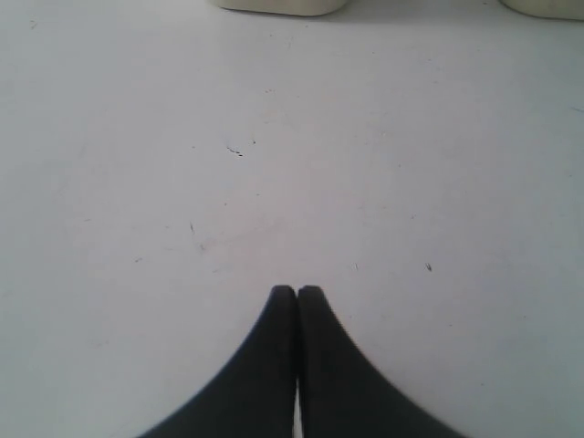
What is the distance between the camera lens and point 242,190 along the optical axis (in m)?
0.291

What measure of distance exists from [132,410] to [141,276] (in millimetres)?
69

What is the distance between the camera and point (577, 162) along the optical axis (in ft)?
1.037

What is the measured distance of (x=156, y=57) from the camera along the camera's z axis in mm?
397

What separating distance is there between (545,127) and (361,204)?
0.548 feet

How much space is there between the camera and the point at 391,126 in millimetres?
338

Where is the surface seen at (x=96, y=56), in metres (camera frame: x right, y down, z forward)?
(-0.170, -0.125, 0.397)

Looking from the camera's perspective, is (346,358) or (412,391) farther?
(412,391)

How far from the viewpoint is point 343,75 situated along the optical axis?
1.257 ft

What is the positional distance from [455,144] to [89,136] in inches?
10.36

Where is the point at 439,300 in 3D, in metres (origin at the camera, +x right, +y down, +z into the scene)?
(0.079, 0.054, 0.240)

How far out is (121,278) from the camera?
0.806 feet

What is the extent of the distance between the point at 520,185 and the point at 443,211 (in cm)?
6.1

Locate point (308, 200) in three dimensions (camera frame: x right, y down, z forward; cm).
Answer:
(1.2, 0.1, 28.6)

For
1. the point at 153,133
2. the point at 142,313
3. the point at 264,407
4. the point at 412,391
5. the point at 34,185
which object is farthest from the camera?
the point at 153,133

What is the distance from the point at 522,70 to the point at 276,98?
216mm

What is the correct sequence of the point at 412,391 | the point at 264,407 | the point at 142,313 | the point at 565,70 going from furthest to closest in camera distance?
the point at 565,70
the point at 142,313
the point at 412,391
the point at 264,407

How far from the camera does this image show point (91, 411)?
20.1 cm

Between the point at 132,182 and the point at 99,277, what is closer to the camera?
the point at 99,277

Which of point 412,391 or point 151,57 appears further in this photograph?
point 151,57

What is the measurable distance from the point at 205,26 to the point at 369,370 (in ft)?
1.373

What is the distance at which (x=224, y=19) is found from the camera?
1.461 feet

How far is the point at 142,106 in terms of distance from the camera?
349mm
